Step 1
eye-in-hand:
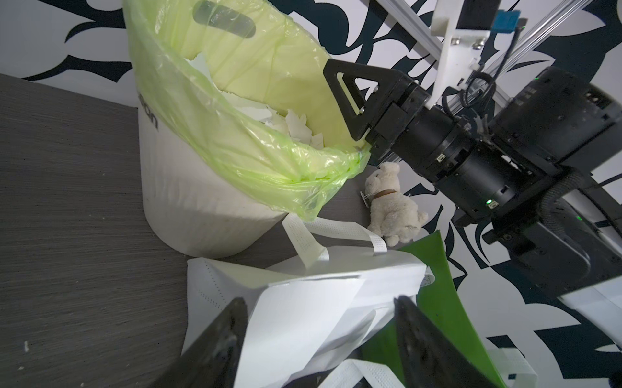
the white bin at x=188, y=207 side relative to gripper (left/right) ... Left.
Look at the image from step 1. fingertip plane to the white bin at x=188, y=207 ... 13.6cm.
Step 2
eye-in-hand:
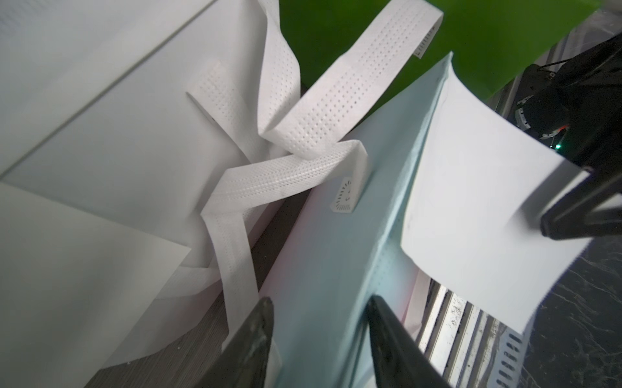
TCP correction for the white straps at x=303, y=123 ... 0.6cm left; 6.8cm up.
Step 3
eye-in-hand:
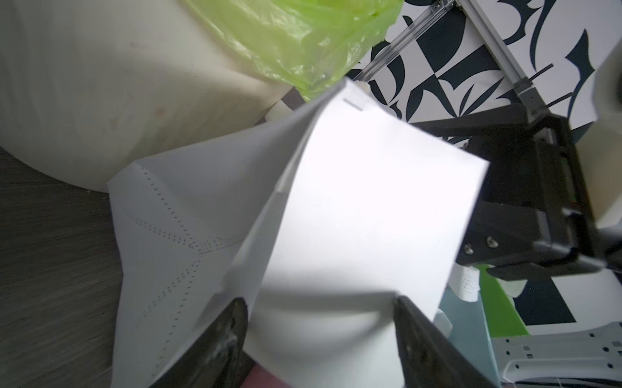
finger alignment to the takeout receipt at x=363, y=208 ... 1.7cm right; 4.5cm up.
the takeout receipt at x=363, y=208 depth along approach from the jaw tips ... 0.6cm.
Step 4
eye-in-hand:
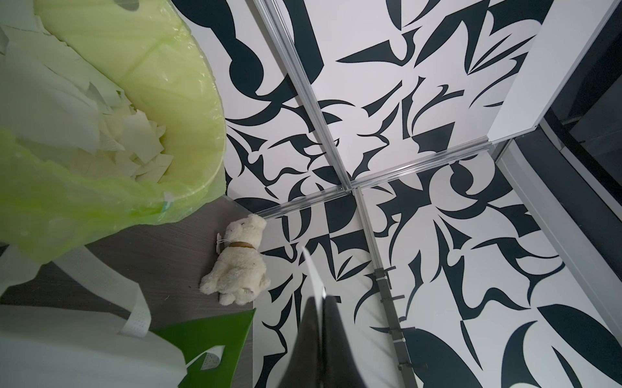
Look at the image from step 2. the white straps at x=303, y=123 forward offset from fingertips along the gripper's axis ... 3.6cm.
